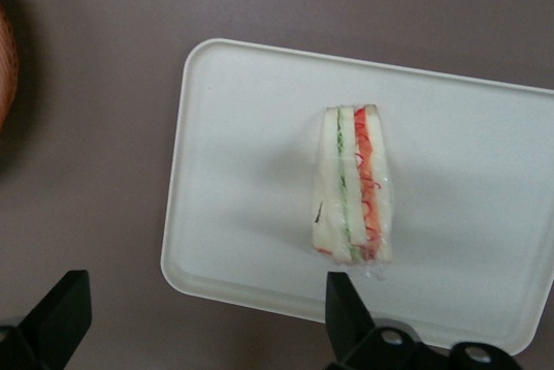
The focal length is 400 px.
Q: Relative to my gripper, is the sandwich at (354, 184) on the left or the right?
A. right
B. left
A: A
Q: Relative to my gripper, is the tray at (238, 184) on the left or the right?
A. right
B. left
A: A
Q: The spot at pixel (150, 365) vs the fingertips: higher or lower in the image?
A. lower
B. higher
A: A
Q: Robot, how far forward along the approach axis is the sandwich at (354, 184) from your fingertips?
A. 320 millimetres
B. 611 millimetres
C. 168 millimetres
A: C
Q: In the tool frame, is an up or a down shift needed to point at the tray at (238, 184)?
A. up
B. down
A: B
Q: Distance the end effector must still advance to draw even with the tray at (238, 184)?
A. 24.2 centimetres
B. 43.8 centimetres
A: A
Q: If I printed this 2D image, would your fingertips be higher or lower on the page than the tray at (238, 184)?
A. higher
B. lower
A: B
